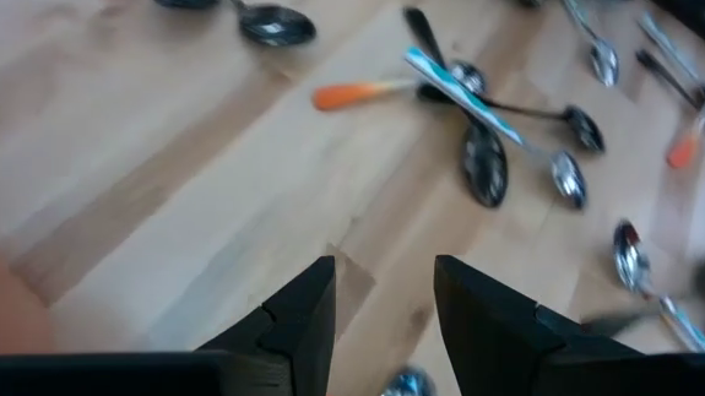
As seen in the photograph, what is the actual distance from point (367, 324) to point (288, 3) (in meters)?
0.261

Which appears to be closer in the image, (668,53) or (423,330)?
(423,330)

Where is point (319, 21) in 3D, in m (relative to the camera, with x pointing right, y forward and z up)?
(-0.028, 0.331, 0.147)

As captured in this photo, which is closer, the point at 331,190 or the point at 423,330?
the point at 423,330

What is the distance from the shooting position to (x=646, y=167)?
38.6 cm

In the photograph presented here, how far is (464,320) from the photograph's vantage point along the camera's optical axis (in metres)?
0.085

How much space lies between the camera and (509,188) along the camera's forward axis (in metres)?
0.322

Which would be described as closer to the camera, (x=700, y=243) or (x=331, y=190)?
(x=331, y=190)

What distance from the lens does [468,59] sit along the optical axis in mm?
369

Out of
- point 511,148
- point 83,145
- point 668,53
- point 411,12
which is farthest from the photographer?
point 668,53

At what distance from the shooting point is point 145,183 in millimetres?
236

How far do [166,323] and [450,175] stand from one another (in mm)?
218

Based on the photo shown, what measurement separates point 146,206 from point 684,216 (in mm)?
459

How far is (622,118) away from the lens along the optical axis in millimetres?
406

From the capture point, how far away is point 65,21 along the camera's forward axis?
0.262 metres

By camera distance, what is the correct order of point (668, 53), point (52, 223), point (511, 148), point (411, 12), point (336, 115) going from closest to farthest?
point (52, 223) → point (336, 115) → point (511, 148) → point (411, 12) → point (668, 53)

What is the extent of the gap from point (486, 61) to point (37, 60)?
1.149 ft

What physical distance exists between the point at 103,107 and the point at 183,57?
0.212 ft

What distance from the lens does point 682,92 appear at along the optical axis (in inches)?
17.98

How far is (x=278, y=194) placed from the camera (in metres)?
0.259

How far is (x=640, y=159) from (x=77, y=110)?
0.474 metres

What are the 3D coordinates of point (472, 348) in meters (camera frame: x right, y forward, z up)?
(0.025, 0.081, -0.031)

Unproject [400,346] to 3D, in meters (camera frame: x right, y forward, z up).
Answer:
(0.029, 0.243, -0.092)
